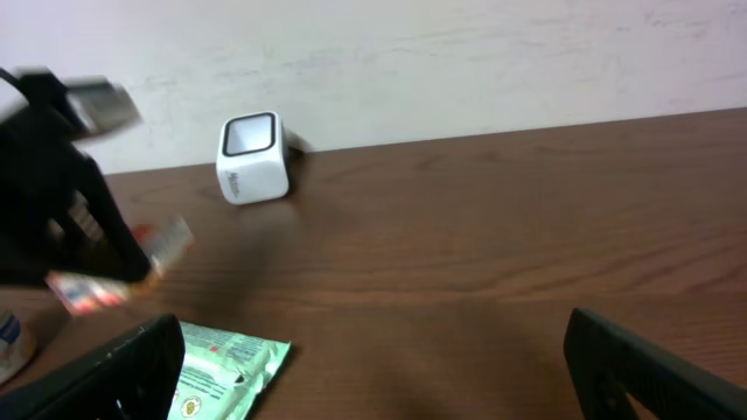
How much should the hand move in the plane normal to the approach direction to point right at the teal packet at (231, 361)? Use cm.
left 9.5 centimeters, down 13.1 centimeters
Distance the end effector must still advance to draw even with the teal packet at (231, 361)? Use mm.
about 118 millimeters
